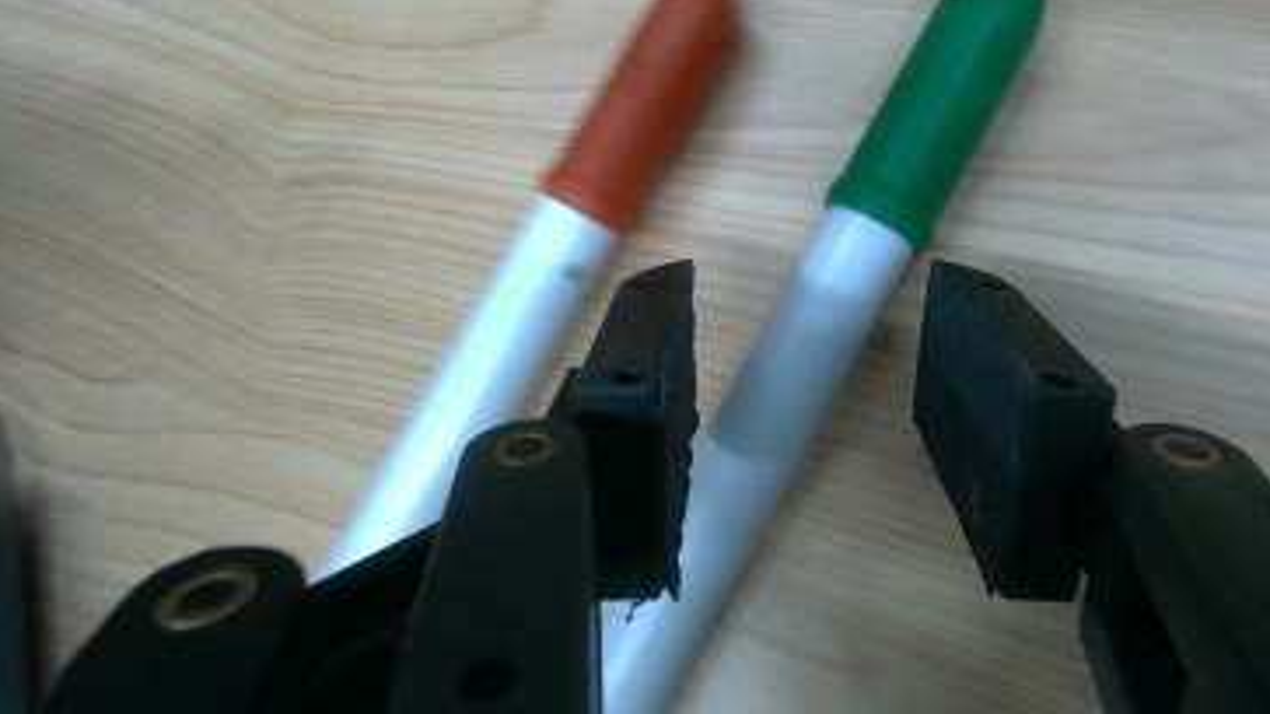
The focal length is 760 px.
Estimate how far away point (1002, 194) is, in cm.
12.1
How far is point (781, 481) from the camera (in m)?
0.12
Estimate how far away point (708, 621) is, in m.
0.12
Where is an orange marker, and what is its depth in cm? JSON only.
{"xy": [659, 85], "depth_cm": 12.4}
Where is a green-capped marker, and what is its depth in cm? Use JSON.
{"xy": [900, 176], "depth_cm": 11.2}
